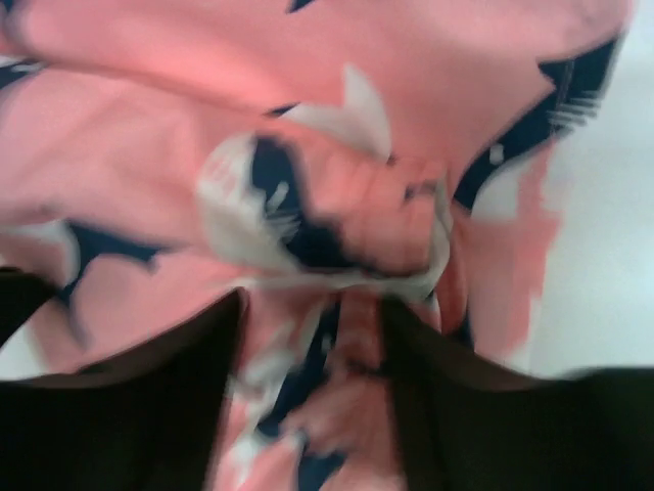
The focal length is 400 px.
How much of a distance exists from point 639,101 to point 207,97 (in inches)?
5.50

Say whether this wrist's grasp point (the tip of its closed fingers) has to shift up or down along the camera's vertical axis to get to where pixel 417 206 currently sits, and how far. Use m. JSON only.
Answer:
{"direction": "up", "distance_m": 0.030}

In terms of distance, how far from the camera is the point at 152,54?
14.2 centimetres

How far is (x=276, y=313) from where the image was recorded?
15.0cm

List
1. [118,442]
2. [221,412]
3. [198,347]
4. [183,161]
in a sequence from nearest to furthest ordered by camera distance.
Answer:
[118,442] → [198,347] → [221,412] → [183,161]

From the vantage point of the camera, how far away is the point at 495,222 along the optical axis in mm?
144

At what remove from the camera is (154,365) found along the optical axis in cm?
7.8

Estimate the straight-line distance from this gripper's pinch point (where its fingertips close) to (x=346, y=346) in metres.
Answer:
0.03

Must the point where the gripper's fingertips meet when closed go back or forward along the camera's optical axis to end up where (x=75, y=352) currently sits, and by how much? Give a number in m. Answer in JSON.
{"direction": "forward", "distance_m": 0.046}

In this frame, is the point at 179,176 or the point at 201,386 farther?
the point at 179,176

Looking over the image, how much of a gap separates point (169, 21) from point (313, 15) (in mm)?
52

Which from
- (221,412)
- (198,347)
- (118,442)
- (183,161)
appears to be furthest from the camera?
(183,161)

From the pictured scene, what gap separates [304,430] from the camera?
164mm

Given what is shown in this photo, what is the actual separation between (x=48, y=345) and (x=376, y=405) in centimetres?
16.6

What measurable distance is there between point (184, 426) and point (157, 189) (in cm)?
9.2

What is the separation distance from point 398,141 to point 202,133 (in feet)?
0.22

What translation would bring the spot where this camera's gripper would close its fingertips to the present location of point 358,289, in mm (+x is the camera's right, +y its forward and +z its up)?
(18, -6, 2)

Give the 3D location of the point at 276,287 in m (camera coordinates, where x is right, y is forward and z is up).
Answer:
(-0.018, 0.148, -0.014)

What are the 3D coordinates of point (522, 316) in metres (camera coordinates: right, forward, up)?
(0.079, 0.158, -0.027)

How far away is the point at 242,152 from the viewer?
137 mm

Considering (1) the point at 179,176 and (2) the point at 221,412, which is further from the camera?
(1) the point at 179,176

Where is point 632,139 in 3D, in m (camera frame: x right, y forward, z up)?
(0.098, 0.126, 0.035)

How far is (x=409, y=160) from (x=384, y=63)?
0.03 metres

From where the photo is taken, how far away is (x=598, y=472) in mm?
35

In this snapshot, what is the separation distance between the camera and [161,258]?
0.537ft

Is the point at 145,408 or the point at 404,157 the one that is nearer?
the point at 145,408

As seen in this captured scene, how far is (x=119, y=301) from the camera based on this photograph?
0.18 meters
